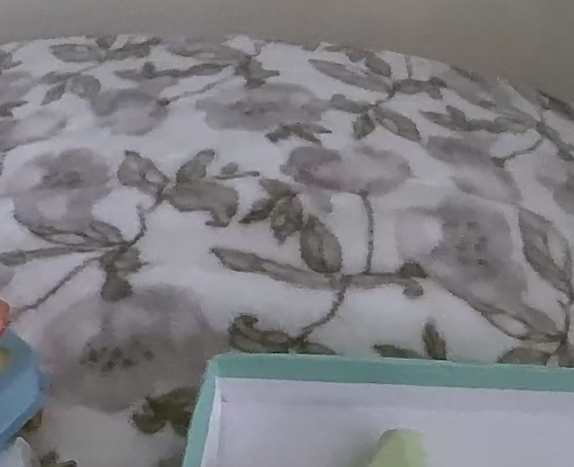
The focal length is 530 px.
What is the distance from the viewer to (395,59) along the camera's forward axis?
1.264ft

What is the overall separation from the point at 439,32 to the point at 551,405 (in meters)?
0.331

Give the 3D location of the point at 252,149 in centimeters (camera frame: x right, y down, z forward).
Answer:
(-1.8, -4.8, 29.6)

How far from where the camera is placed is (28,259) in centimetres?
22.5

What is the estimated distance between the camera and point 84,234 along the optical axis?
0.791 feet

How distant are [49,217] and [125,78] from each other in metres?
0.148

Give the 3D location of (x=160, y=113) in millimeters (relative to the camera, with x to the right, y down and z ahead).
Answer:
(-77, -78, 322)

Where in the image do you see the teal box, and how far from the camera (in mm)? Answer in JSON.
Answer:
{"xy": [484, 373], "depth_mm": 176}

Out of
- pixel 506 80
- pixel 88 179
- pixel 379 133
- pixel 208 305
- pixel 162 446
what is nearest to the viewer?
pixel 162 446

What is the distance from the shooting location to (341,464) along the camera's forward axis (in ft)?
0.567

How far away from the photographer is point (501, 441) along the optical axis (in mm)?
181

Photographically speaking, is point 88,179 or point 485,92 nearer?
point 88,179

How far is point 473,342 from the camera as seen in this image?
0.698ft

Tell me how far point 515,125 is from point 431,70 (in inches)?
3.08

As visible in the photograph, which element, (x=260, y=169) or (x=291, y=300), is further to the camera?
(x=260, y=169)

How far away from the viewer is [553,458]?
17.8 centimetres

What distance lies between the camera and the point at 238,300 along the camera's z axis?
0.213 meters

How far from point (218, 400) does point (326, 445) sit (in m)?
0.042
